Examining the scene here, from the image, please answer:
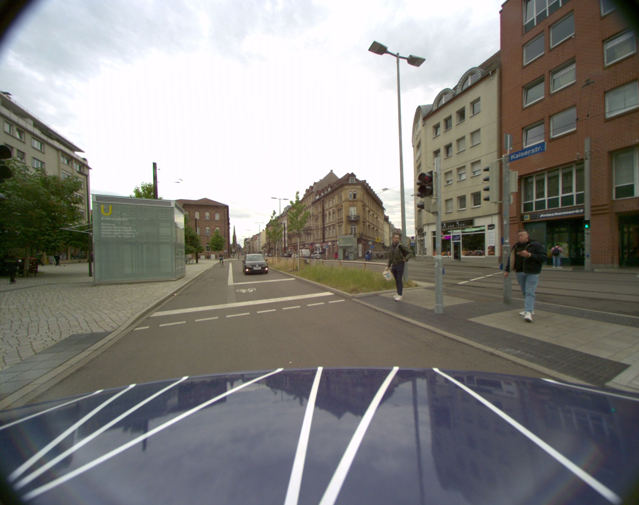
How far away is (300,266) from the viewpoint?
1740 cm

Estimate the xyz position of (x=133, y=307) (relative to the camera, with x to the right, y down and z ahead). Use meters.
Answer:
(-5.81, 1.63, 6.98)

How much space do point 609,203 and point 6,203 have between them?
36.2 m

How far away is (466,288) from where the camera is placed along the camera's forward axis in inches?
354

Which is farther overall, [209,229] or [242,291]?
[209,229]

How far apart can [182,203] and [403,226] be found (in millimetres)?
73410

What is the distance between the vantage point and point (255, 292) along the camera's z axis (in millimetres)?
9427

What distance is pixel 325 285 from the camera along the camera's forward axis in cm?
974

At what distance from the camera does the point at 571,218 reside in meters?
16.1

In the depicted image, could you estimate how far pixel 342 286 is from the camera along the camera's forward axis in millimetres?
8539

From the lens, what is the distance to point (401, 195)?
8.21 m

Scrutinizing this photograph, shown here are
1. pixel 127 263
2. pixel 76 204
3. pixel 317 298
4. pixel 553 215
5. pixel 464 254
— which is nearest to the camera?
pixel 317 298

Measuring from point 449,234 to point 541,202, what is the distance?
1108 centimetres

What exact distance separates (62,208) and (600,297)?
1087 inches

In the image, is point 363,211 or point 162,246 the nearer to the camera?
point 162,246

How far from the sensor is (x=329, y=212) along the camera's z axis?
53.6m

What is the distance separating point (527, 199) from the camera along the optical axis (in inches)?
730

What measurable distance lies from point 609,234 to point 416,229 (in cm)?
1867

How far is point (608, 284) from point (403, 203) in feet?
30.8

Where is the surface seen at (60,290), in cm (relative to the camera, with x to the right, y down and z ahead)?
(-1265, 170, 1090)

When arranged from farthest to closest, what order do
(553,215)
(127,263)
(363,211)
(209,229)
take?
(209,229) → (363,211) → (553,215) → (127,263)

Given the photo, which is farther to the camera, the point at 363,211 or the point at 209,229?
the point at 209,229

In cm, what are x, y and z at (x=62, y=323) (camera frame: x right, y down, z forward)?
(-630, 168, 548)
